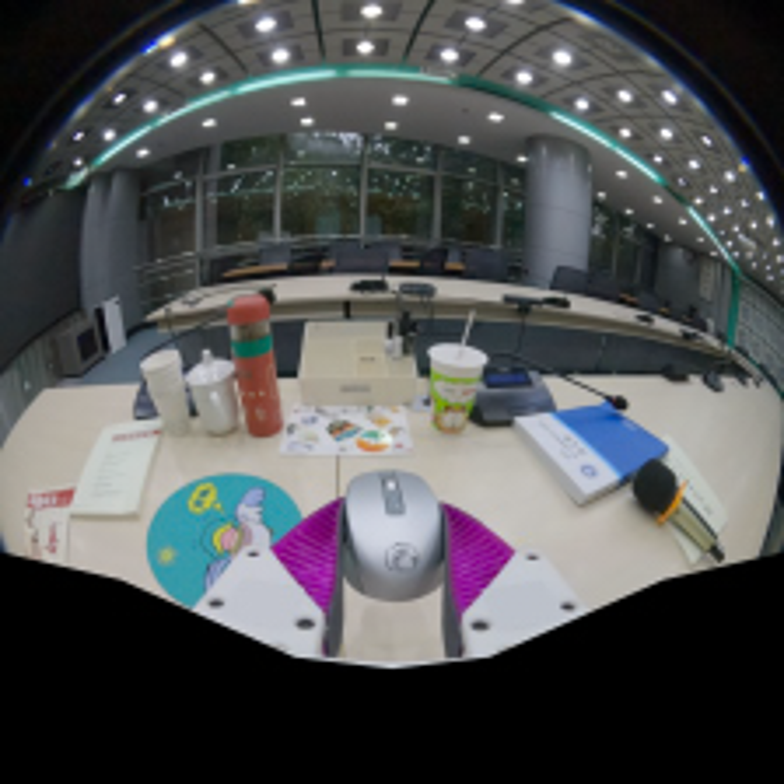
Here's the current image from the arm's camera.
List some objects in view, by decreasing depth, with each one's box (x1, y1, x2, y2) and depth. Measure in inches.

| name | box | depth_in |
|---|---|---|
| beige box | [298, 322, 416, 406] | 23.6 |
| colorful sticker sheet | [280, 406, 413, 455] | 19.8 |
| white paper cup | [427, 343, 486, 434] | 17.2 |
| blue and white book | [514, 402, 668, 504] | 16.8 |
| white ceramic mug | [186, 350, 238, 434] | 16.4 |
| red thermos bottle | [228, 294, 284, 438] | 15.2 |
| round teal mouse pad | [147, 472, 301, 606] | 11.9 |

